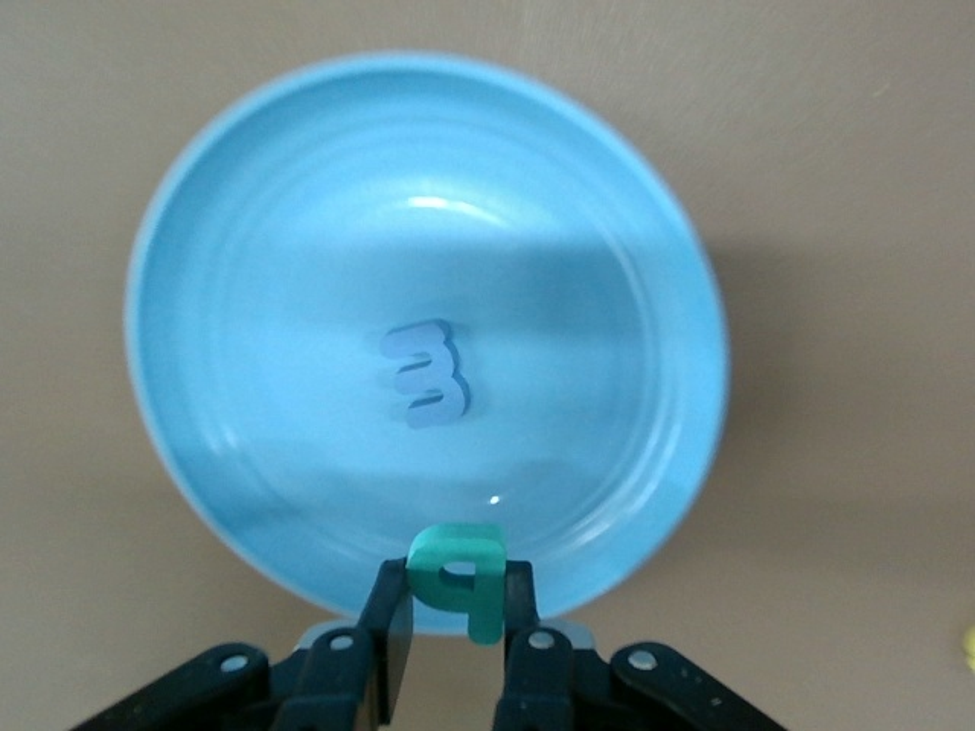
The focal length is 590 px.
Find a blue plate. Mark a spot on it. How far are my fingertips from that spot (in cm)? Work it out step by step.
Where the fingertips would meet: at (455, 595), depth ≈ 16.4 cm
Blue plate: at (214, 259), depth ≈ 20.0 cm
Forward = object depth - fingertip depth = 20.0 - 16.4 = 3.6 cm
Right of the fingertips ≈ -8.4 cm
Down from the fingertips ≈ -10.1 cm
Total distance = √(forward² + right² + down²) = √(3.6² + (-8.4)² + (-10.1)²) = 13.6 cm
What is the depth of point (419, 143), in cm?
18.4
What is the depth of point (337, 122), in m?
0.180
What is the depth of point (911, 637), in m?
0.234
